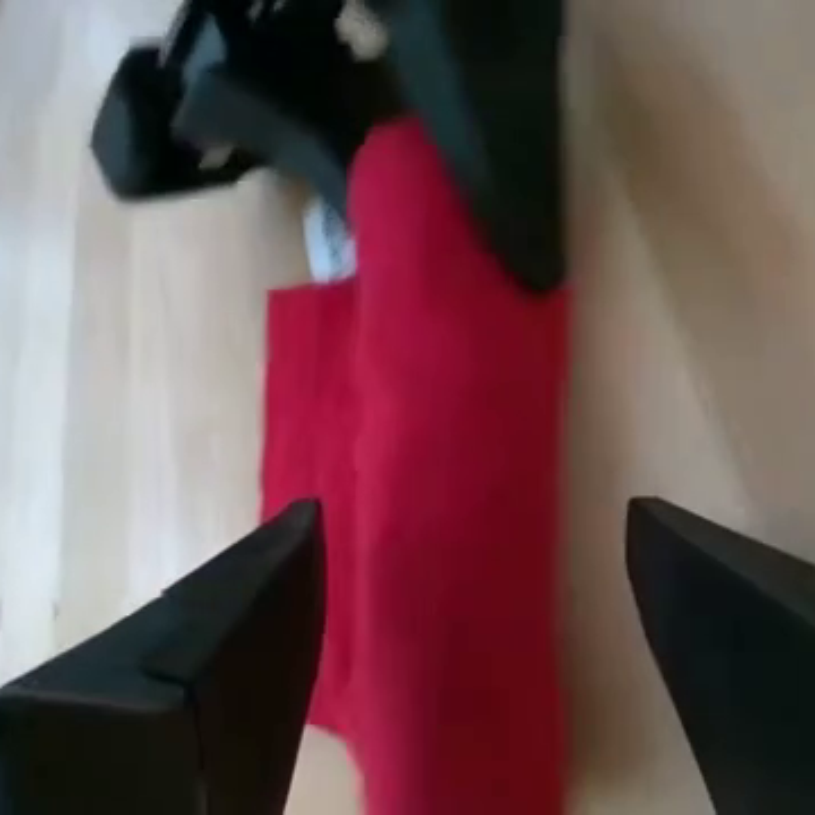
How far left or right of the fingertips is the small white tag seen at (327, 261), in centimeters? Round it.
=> My estimate is 3 cm left.
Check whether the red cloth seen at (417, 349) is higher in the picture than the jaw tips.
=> Yes.
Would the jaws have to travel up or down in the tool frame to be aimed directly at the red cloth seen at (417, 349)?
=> Shift up.
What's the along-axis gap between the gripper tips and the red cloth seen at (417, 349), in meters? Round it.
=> 0.04 m more.
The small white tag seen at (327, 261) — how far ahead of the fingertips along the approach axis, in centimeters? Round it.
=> Around 11 cm forward.
